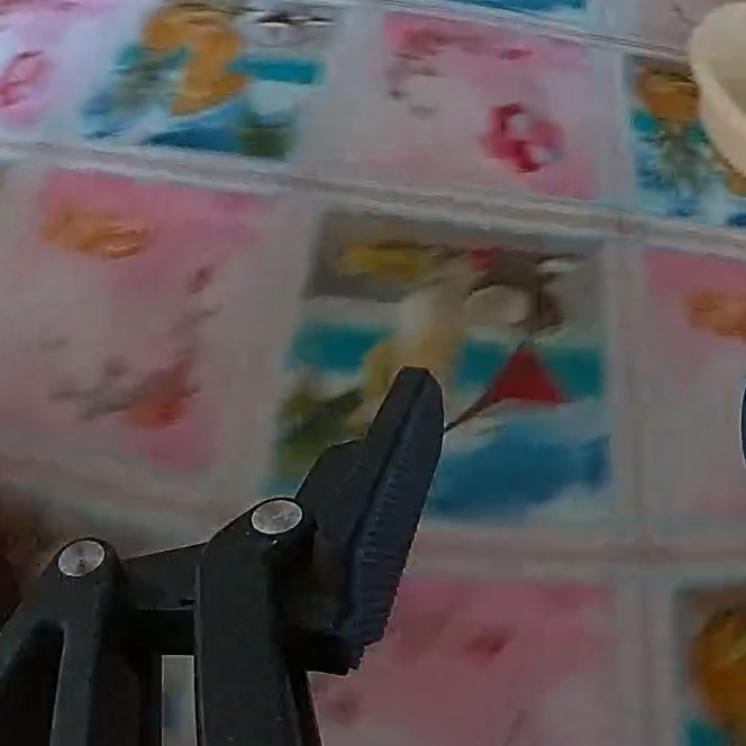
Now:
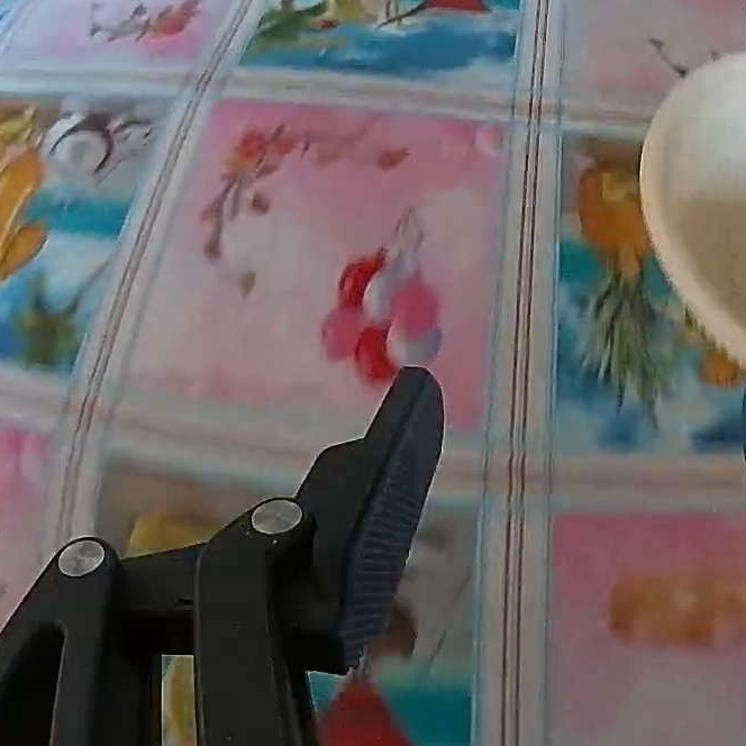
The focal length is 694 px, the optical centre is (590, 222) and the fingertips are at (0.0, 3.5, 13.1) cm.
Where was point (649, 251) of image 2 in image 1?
[692, 117]
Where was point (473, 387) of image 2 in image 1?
[589, 178]
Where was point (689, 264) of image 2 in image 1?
[731, 101]
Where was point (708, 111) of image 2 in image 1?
[729, 26]
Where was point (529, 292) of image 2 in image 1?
[617, 134]
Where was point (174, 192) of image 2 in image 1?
[358, 60]
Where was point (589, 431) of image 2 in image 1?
[663, 206]
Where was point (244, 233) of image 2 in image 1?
[416, 86]
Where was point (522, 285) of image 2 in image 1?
[612, 130]
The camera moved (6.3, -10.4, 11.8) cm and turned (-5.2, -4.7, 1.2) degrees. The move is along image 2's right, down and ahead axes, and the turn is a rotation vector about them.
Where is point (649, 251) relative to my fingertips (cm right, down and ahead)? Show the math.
Same point in image 1: (692, 117)
Lens distortion: small
Corrected for the turn = (692, 117) rotated by (5.2, 4.7, -1.2) degrees = (751, 46)
Shift in y = 46 − 251 = -205 px
Pixels from centre = 46 − 222 = -176 px
Depth = (focal length × move down − pixels from centre × move ahead) ÷ shift = (694 × (-10.4) − (-176) × 11.8) ÷ (-205) = (-7217.6 − (-2076.8)) ÷ (-205) = -5140.8 ÷ (-205) = 25.1 cm
Right of the camera = (x − centre x) × depth ÷ focal length = (649 − 590) × 25.1 ÷ 694 = 2.1 cm
Down from the camera = (y − centre y) × depth ÷ focal length = (251 − 222) × 25.1 ÷ 694 = 1.0 cm
Offset = (right, down, depth) − fingertips = (2.1, 1.0, 25.1) − (0.0, 3.5, 13.1) = (2.1, -2.5, 12.0) cm
Between the fingers? no
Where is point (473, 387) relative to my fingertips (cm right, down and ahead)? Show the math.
Same point in image 1: (589, 178)
Lens distortion: small
Corrected for the turn = (589, 178) rotated by (5.2, 4.7, -1.2) degrees = (645, 113)
Shift in y = 113 − 387 = -274 px
Pixels from centre = 113 − 222 = -109 px
Depth = (focal length × move down − pixels from centre × move ahead) ÷ shift = (694 × (-10.4) − (-109) × 11.8) ÷ (-274) = (-7217.6 − (-1286.2)) ÷ (-274) = -5931.4 ÷ (-274) = 21.6 cm
Right of the camera ≈ -3.7 cm
Down from the camera ≈ 5.3 cm
Offset = (right, down, depth) − fingertips = (-3.7, 5.3, 21.6) − (0.0, 3.5, 13.1) = (-3.7, 1.8, 8.5) cm
Between the fingers? no
